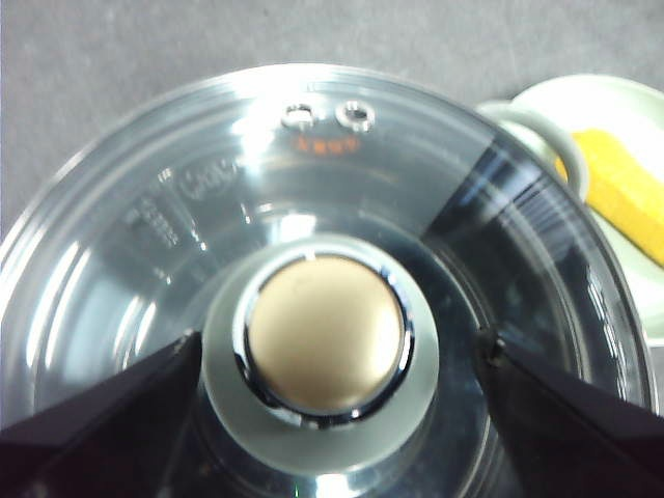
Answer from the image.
| lateral move to align with the lid located at column 266, row 178 (millimetres; use signs: + is left) | +36 |
| the lid located at column 266, row 178 up/down from approach axis (gripper frame) (millimetres; count up as positive) | +24 |
| distance camera to the lid located at column 266, row 178 (millimetres) | 229 |
